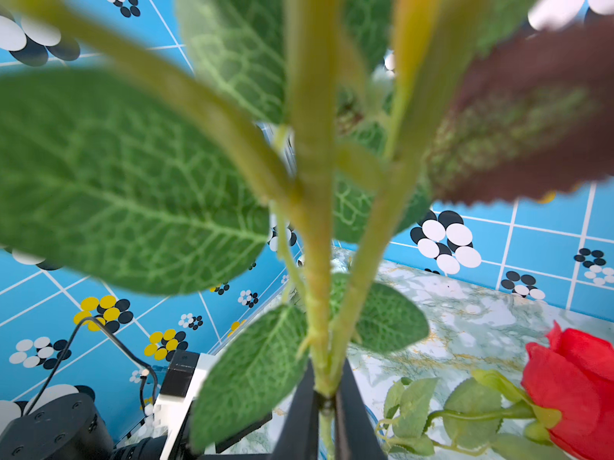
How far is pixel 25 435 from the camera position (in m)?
0.224

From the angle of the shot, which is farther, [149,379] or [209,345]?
[209,345]

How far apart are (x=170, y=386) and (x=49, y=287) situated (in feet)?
1.495

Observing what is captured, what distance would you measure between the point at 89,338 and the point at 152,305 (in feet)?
0.407

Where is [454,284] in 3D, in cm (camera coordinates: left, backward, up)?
(-36.4, -61.7, -12.5)

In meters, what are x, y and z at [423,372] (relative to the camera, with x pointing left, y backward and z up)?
(-0.220, -0.481, -0.252)

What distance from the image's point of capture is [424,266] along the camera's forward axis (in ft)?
2.194

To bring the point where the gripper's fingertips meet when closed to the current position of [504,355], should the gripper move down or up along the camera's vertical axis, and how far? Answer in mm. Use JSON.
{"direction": "down", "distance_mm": 165}

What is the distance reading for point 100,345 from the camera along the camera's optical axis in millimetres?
598

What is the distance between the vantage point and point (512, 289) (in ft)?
1.759

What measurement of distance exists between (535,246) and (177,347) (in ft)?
2.807

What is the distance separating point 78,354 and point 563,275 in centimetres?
98.4

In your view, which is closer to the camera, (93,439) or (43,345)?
(93,439)

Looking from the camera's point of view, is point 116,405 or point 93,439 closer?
point 93,439

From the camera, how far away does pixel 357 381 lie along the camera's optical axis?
0.509 m

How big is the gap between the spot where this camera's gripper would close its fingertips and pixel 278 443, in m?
0.038

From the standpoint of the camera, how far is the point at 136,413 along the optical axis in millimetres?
664

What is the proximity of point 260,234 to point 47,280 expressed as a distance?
2.229 ft

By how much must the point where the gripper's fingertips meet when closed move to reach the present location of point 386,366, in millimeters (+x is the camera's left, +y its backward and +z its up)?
(-155, -418, -206)

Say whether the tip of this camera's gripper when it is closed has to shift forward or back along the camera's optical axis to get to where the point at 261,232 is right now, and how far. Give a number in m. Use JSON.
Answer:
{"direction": "back", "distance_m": 0.025}

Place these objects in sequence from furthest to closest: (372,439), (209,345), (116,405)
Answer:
1. (209,345)
2. (116,405)
3. (372,439)

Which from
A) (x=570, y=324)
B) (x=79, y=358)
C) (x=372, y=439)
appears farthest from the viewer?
(x=79, y=358)

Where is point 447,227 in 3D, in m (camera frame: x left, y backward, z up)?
(-0.319, -0.570, 0.005)

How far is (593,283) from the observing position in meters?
0.430

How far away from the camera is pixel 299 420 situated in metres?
0.065

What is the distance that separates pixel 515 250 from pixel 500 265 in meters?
0.049

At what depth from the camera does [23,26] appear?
1.507ft
